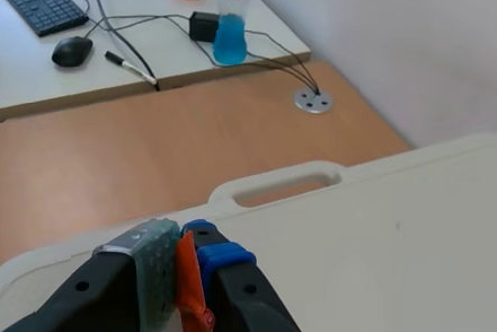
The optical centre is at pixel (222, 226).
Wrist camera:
[request] What is the camera-relative position of the handle, in centimeters, with the axes x right, y forward, z up?
[reply] (9.5, 40.4, 4.9)
[request] Give the 3D coordinates of the blue liquid relative to the camera origin, in centimeters, with the axis convention x right, y forward, z up.
[reply] (1.3, 85.2, 34.5)
